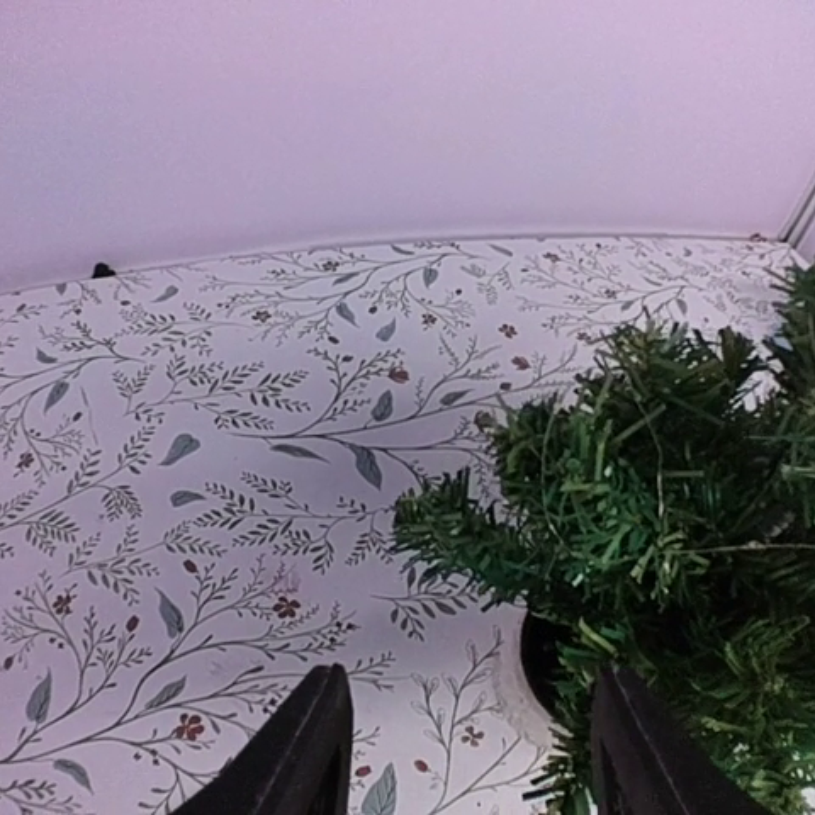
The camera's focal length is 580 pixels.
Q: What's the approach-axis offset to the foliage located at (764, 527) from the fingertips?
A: About 5.5 cm along the axis.
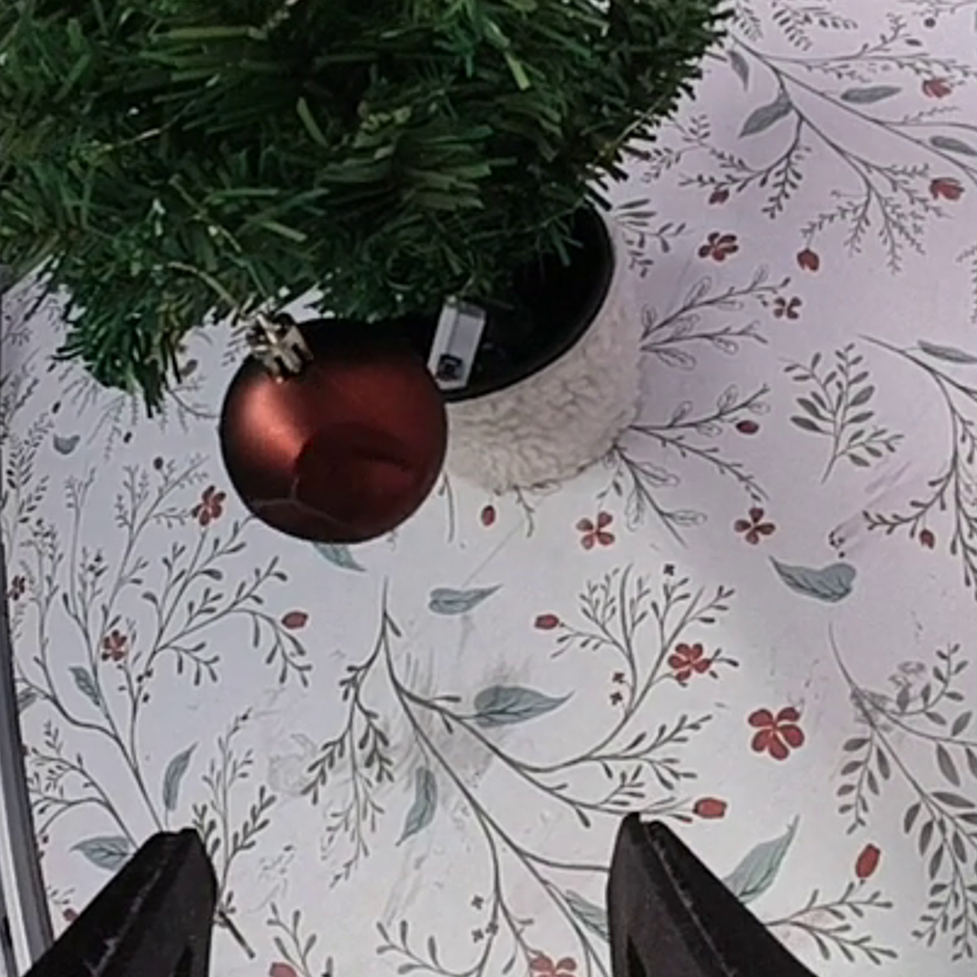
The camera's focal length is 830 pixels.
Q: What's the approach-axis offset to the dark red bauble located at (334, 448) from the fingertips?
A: About 8.4 cm along the axis.
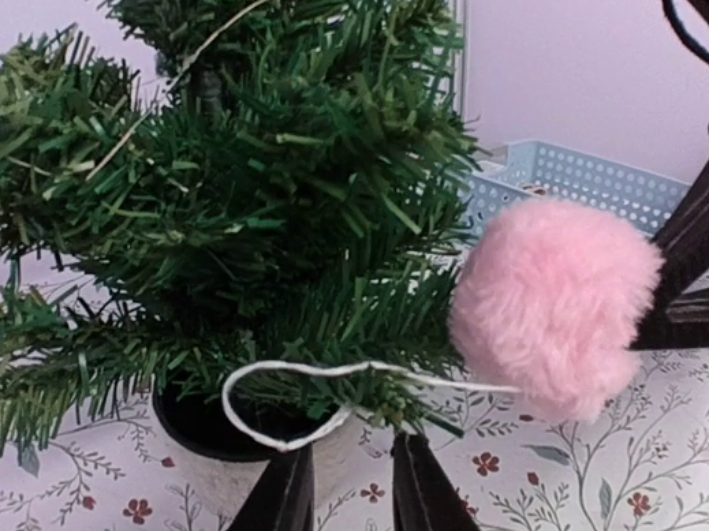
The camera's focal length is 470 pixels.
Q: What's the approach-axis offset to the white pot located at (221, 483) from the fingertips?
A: About 4.7 cm along the axis.
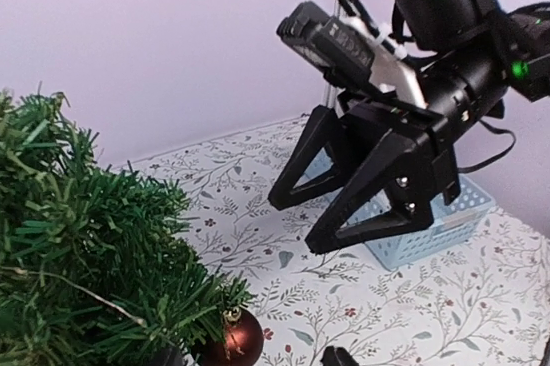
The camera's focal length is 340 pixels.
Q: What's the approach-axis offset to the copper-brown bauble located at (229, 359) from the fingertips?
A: About 6.5 cm along the axis.
